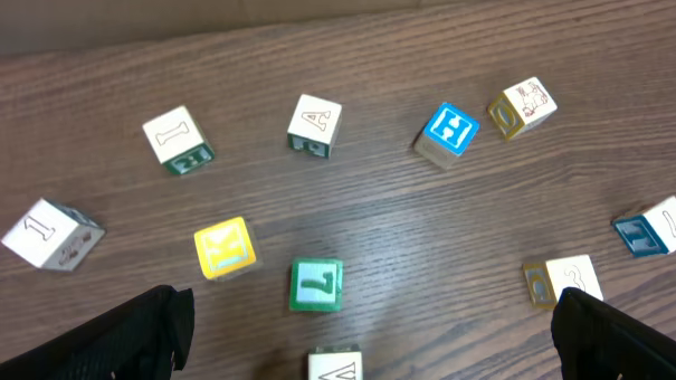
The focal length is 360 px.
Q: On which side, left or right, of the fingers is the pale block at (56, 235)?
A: Left
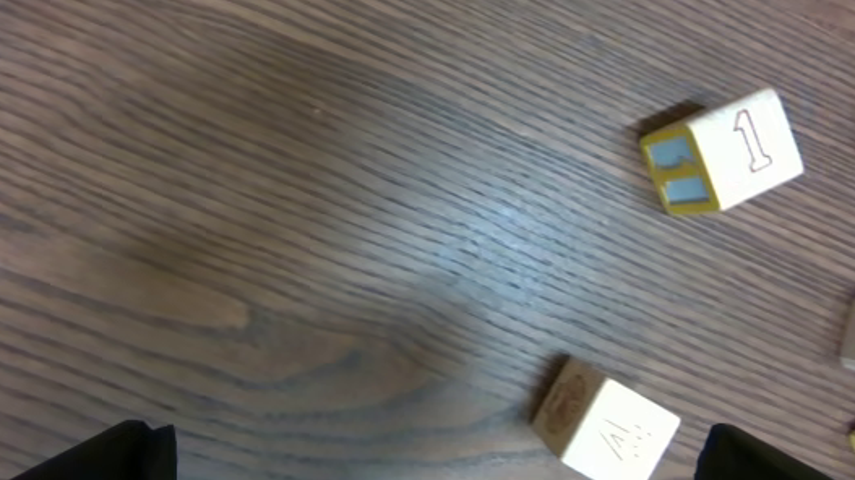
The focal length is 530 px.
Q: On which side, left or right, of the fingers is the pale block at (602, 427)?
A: Right
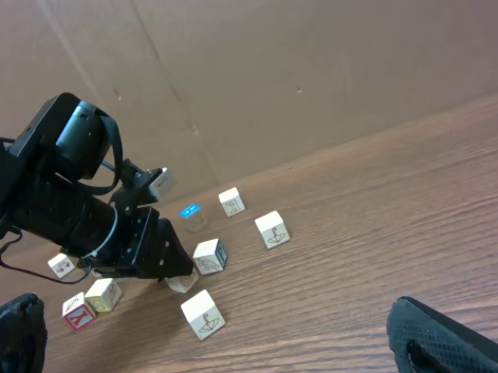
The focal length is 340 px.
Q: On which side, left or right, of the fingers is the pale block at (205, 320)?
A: Left
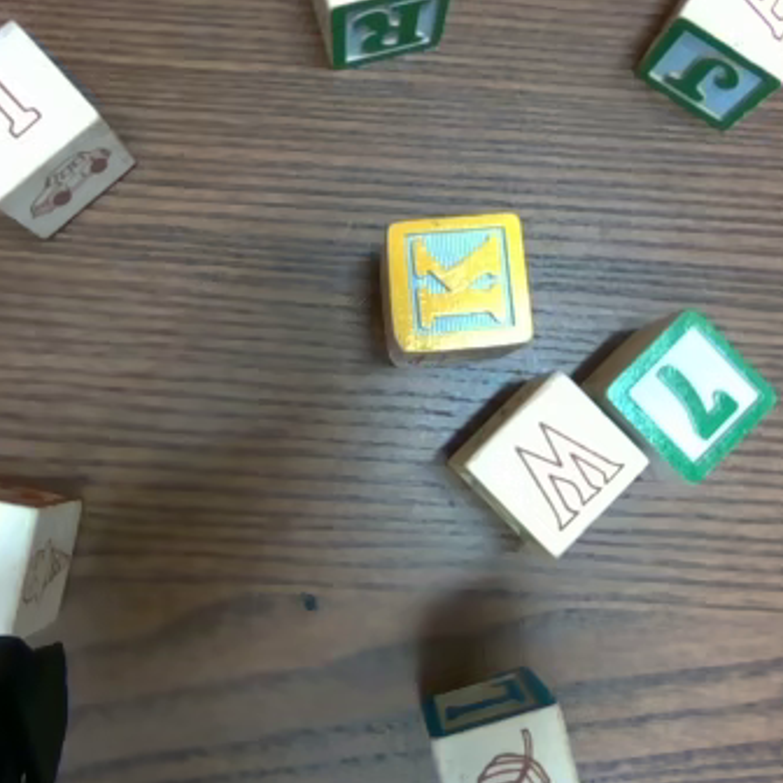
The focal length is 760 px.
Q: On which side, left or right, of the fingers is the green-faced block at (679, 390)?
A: Right
